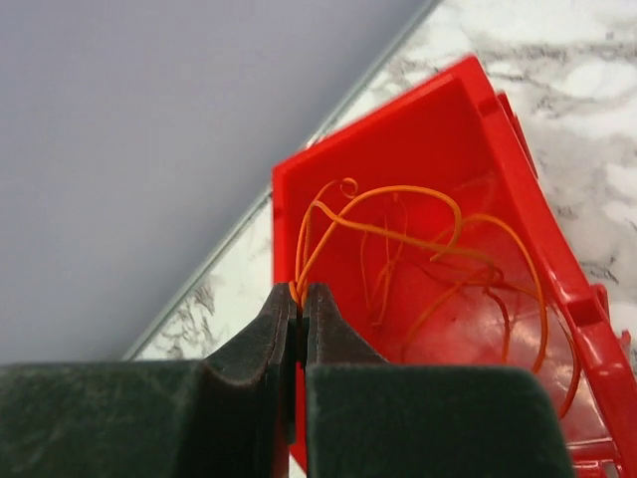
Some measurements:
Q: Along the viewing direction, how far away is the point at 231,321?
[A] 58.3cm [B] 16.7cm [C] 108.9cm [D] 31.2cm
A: [D]
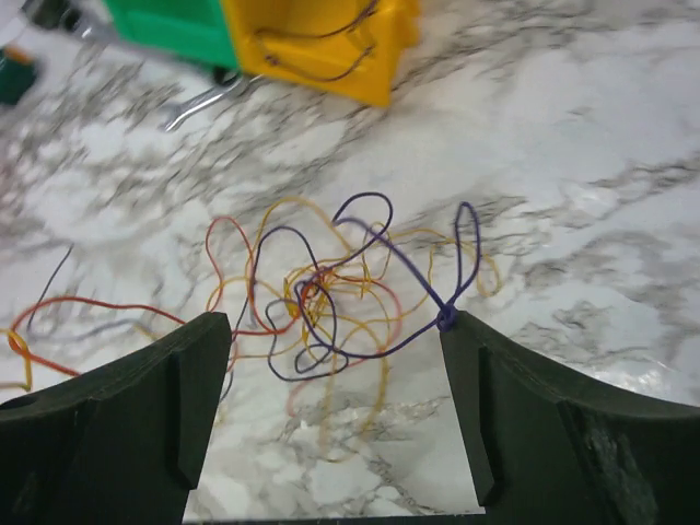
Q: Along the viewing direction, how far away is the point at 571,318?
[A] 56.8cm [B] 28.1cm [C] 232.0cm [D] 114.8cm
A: [B]
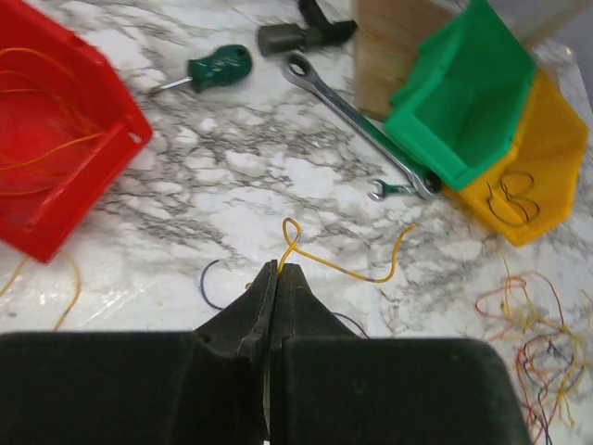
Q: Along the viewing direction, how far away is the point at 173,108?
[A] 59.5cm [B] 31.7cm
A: [B]
